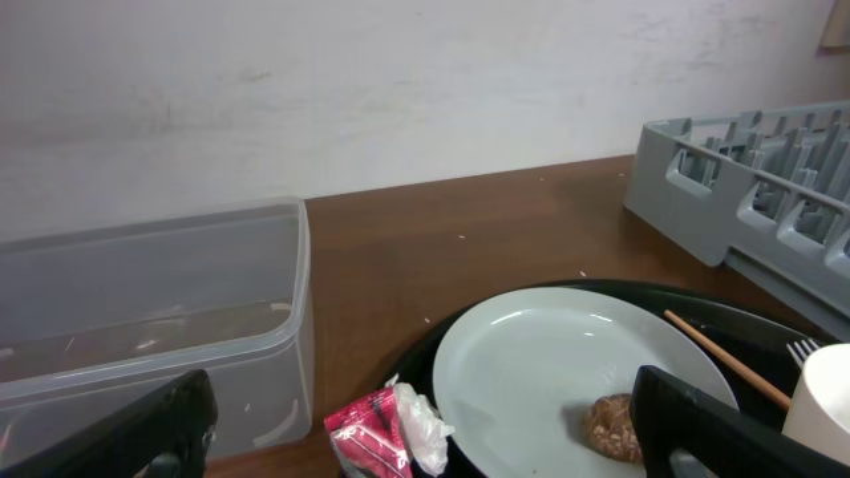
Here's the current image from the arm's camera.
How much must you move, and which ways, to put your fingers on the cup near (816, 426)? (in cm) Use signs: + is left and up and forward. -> [-16.9, -8.3, 6.0]
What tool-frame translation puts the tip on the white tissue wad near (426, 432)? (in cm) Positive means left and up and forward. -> [-0.1, -12.6, 9.3]
